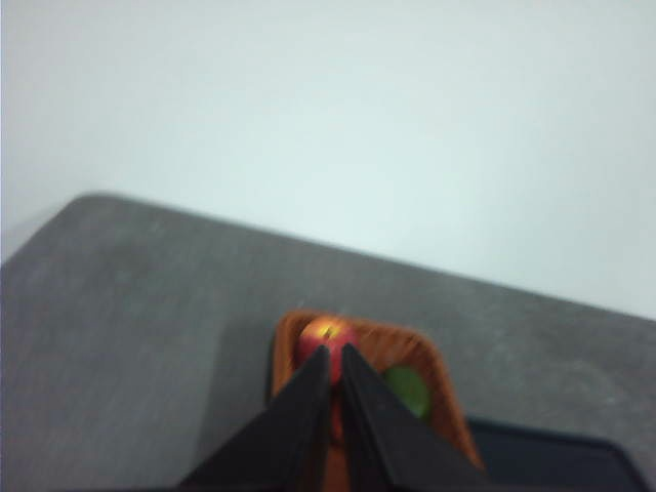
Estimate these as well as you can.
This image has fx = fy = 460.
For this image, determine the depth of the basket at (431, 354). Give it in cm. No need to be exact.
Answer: It's about 54 cm away.
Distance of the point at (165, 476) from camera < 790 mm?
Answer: Yes
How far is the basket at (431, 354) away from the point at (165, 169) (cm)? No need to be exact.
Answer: About 50 cm apart.
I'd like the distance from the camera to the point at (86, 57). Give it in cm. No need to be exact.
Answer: It's 66 cm away.
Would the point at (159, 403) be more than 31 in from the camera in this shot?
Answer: No
